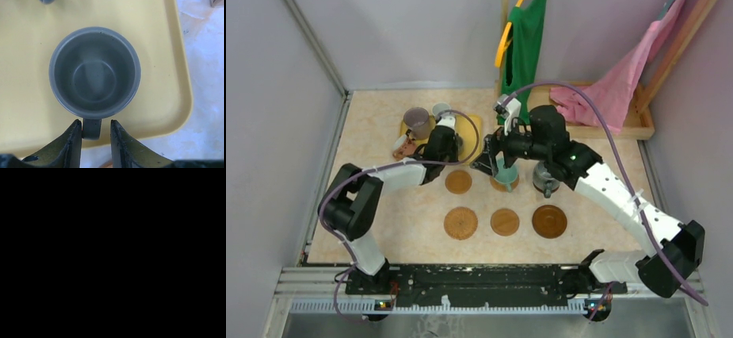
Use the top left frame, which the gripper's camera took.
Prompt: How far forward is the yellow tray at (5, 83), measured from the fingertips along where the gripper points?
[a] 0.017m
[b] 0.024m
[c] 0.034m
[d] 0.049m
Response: d

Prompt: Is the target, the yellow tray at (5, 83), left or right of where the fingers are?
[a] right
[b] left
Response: b

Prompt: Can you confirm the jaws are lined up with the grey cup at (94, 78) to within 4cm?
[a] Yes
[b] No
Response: a

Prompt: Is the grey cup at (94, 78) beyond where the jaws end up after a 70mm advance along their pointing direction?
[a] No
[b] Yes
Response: a

